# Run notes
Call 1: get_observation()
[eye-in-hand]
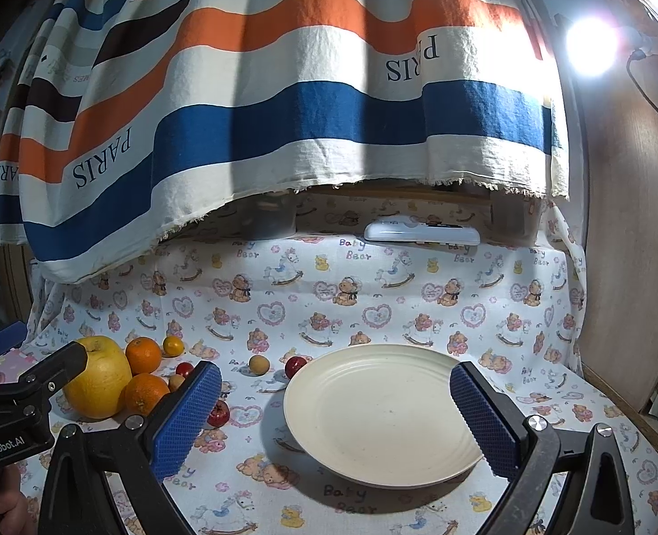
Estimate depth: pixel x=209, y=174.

24.0 centimeters

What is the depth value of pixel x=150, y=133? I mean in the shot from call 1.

24.6 centimeters

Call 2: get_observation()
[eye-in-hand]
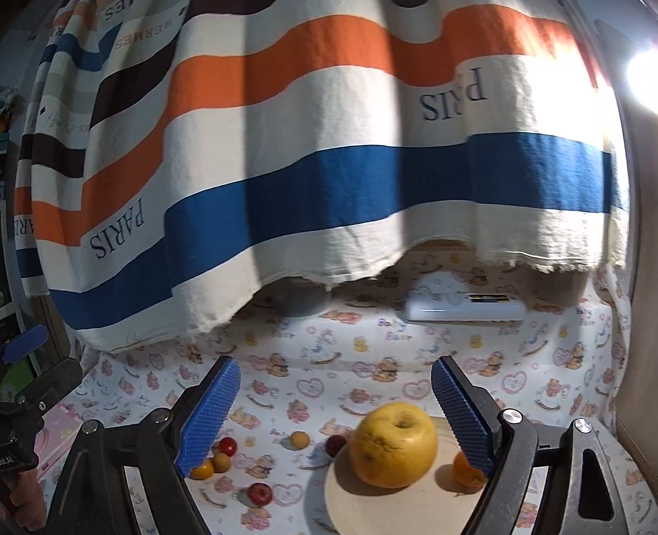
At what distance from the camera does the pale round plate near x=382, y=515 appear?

17.4 centimeters

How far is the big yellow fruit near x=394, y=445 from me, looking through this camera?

19.6 centimeters

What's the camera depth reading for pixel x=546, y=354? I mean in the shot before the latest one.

30.7 centimeters

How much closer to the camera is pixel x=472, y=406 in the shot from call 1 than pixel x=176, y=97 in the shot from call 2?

10.8 centimeters

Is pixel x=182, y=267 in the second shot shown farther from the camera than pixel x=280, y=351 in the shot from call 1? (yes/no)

no

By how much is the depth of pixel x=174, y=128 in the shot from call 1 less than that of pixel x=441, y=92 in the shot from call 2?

4.9 centimeters

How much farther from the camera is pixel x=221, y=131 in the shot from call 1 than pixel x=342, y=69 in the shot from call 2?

5.7 centimeters

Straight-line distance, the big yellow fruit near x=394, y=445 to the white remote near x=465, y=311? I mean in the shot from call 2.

15.3 centimeters

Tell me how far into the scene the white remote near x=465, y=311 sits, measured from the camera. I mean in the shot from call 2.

26.3 centimeters

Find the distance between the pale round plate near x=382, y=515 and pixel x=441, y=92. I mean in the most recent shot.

44.6 centimeters

